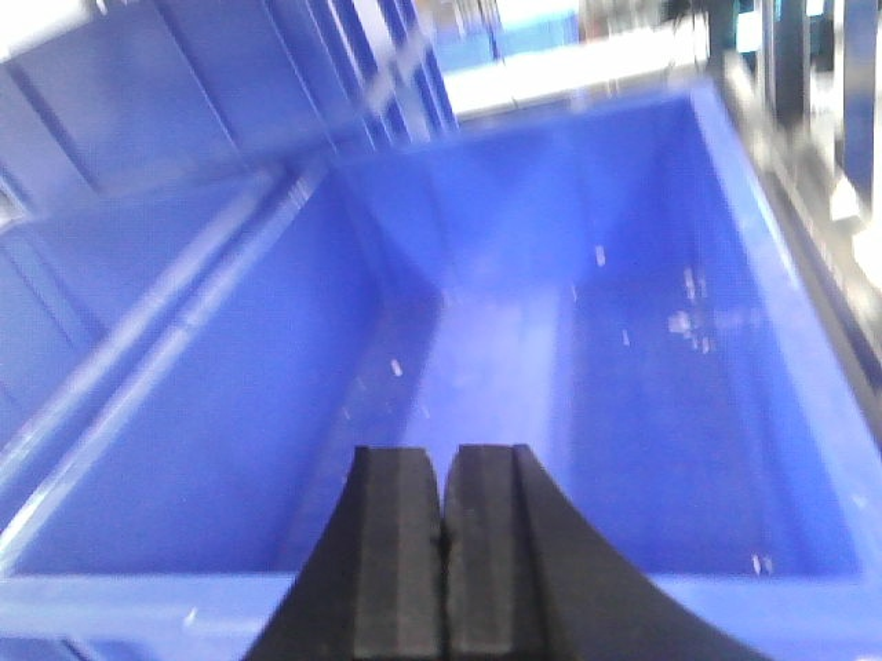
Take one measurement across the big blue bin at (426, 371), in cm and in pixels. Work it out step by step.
Real span ≈ 36.7 cm
Edge pixels: (131, 371), (843, 373)
Span in pixels = √((843 - 131)² + (373 - 371)²) = 712 px
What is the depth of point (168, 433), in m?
0.40
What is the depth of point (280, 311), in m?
0.53
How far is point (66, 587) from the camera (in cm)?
28.2
